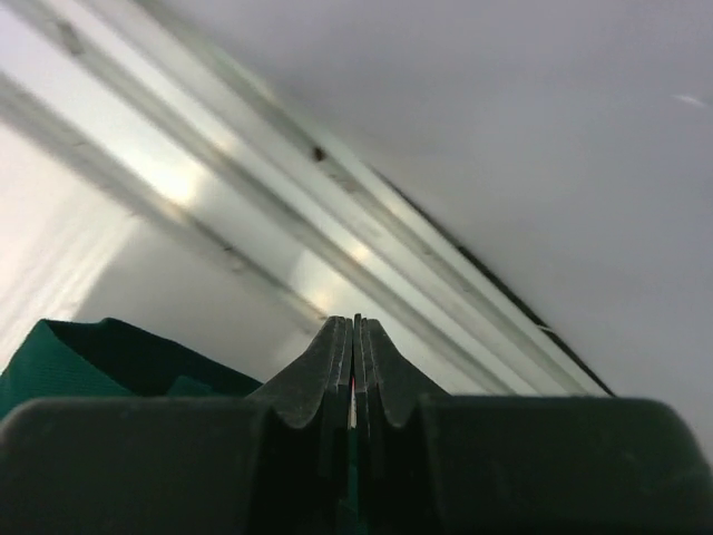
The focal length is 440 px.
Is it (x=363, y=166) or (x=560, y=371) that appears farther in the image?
(x=560, y=371)

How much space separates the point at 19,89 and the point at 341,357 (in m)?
0.140

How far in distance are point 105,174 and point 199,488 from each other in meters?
0.155

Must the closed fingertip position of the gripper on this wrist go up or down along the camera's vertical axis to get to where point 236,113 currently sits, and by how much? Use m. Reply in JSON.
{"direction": "up", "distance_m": 0.079}

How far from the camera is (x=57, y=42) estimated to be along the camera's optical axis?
0.146 metres

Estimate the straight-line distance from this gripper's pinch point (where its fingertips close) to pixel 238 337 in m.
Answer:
0.054

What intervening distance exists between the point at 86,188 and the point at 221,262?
53mm

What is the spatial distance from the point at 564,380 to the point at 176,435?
282 millimetres

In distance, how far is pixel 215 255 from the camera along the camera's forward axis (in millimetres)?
172

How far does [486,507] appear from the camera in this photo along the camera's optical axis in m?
0.028

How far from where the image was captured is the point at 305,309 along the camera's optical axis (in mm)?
191

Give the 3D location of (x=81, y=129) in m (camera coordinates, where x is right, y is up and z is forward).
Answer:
(-0.095, 0.047, 0.151)

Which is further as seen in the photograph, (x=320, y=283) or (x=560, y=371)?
(x=560, y=371)

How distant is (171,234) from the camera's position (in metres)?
0.165

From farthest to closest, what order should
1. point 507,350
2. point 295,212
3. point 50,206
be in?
point 507,350 → point 295,212 → point 50,206

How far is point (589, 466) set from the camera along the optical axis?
0.030 m

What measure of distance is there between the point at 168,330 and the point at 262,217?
0.057 m

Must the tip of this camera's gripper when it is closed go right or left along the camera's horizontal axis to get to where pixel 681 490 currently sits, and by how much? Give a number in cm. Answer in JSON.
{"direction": "right", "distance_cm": 2.5}

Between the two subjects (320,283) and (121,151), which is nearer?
(121,151)

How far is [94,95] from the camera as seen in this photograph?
0.498 ft

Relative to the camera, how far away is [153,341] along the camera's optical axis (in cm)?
16.9

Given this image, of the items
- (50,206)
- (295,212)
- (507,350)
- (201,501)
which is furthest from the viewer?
(507,350)

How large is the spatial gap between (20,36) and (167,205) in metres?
0.069

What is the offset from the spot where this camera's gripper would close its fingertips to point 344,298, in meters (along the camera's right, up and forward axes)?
(-0.001, 0.004, 0.049)

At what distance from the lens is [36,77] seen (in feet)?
0.476

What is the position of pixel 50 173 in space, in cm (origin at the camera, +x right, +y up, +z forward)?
(-10.3, 3.2, 14.7)

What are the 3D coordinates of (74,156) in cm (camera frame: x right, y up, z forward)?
(-9.7, 3.8, 15.0)
